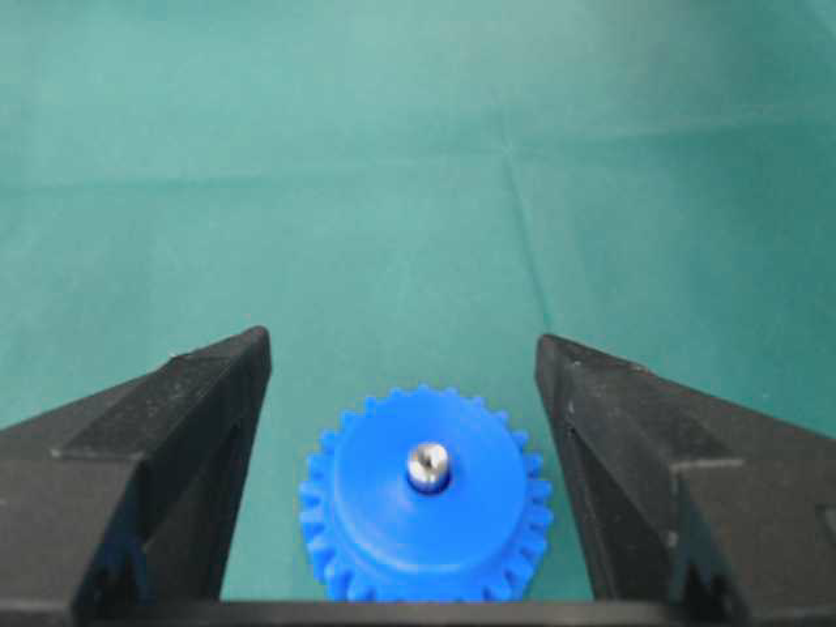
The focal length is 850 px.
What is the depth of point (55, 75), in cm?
40.3
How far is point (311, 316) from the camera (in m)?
0.34
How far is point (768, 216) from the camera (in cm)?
37.4
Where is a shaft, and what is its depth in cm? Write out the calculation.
Location: (430, 460)
Edge pixels: (429, 443), (429, 495)
Size in pixels = 495 - 443 = 52 px
Physical size: about 1.5 cm
Distance from the camera = focal length * physical size / size in pixels = 850 * 1.5 / 52 = 24.5 cm
